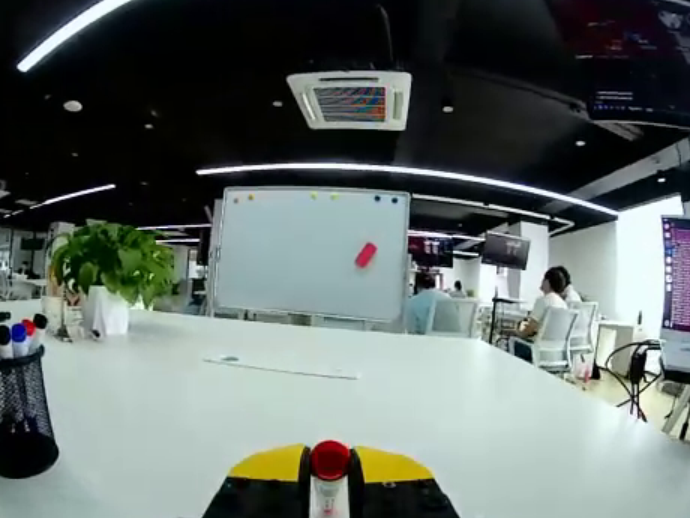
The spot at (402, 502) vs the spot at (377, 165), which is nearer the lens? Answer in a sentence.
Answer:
The nearer to the camera, of the spot at (402, 502) and the spot at (377, 165), is the spot at (402, 502).
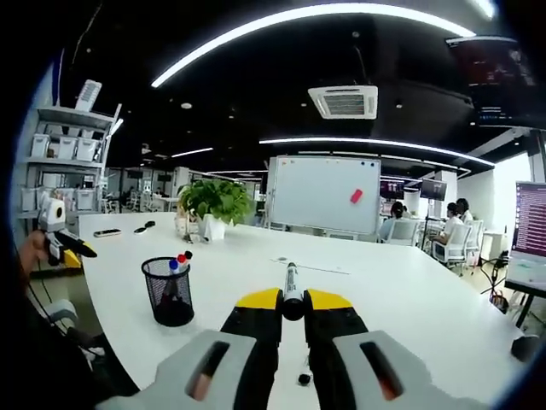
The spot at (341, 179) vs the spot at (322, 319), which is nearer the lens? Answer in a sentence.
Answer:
The nearer to the camera, of the spot at (341, 179) and the spot at (322, 319), is the spot at (322, 319).
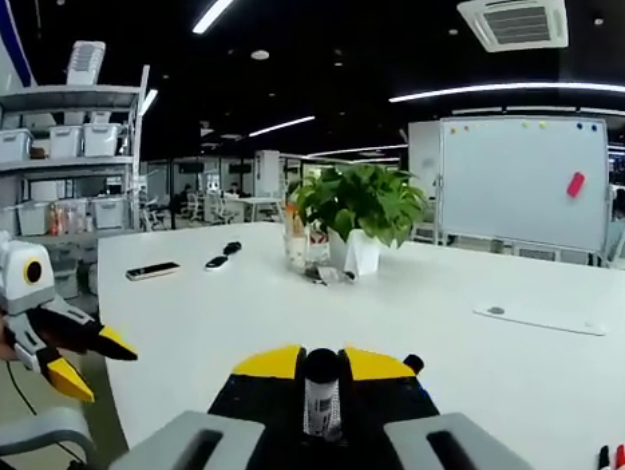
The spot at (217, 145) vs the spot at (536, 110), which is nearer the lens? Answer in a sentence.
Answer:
The nearer to the camera, of the spot at (217, 145) and the spot at (536, 110), is the spot at (536, 110).
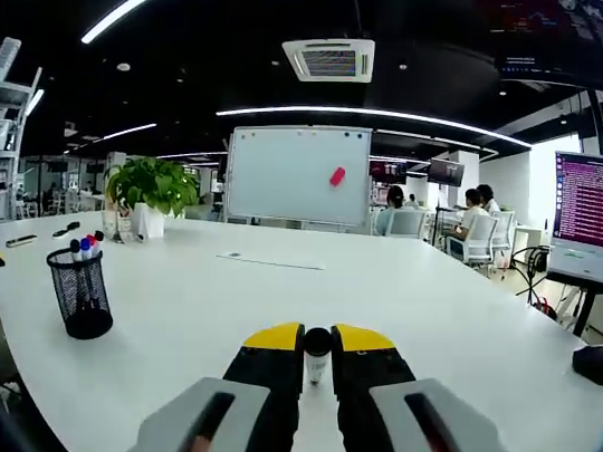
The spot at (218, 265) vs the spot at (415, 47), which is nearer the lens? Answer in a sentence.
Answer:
The nearer to the camera, of the spot at (218, 265) and the spot at (415, 47), is the spot at (218, 265).
